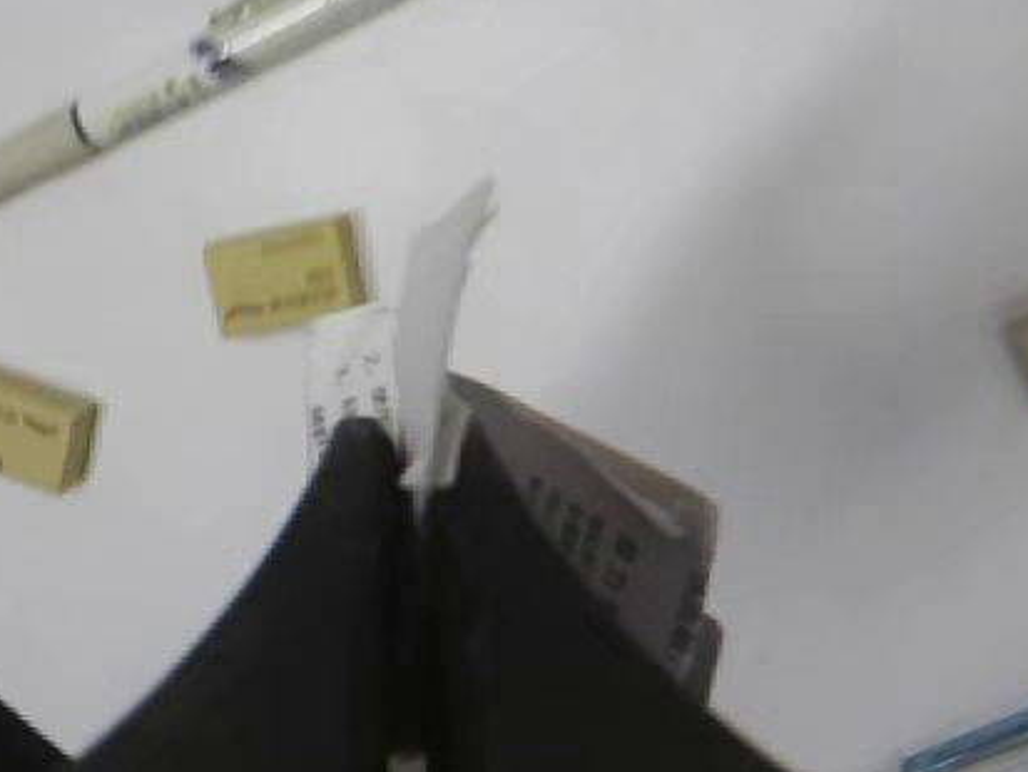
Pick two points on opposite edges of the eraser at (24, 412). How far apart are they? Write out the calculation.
Actual span ≈ 2.4 cm
Edge pixels: (4, 475), (36, 378)
Span in the image = sqrt((36 - 4)^2 + (475 - 378)^2) = 102 px
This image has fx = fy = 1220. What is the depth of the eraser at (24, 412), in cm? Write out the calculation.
Distance = focal length * actual span / span in the image = 1220 * 2.4 / 102 = 28.7 cm
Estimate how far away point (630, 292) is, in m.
0.254
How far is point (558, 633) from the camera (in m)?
0.081
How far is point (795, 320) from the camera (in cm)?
24.7
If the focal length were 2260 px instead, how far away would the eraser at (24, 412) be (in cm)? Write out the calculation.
Distance = focal length * actual span / span in the image = 2260 * 2.4 / 102 = 53.2 cm
